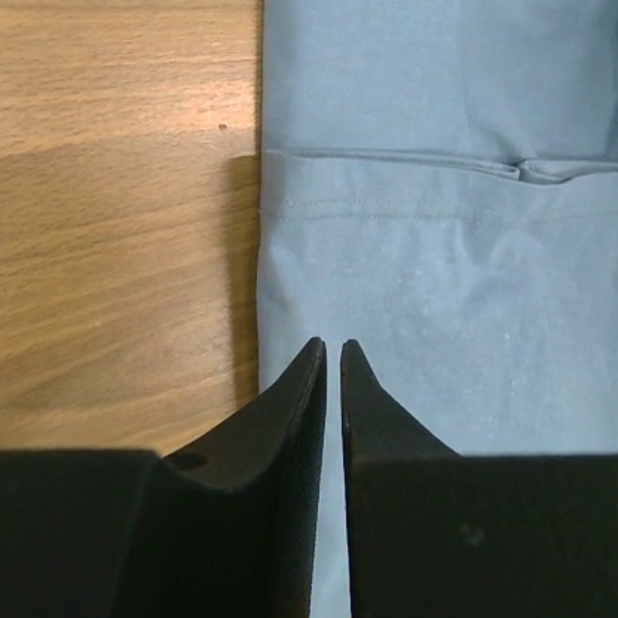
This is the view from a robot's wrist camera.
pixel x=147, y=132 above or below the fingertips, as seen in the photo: above
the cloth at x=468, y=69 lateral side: right
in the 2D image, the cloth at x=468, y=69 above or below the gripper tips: above
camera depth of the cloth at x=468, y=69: 27.5 cm
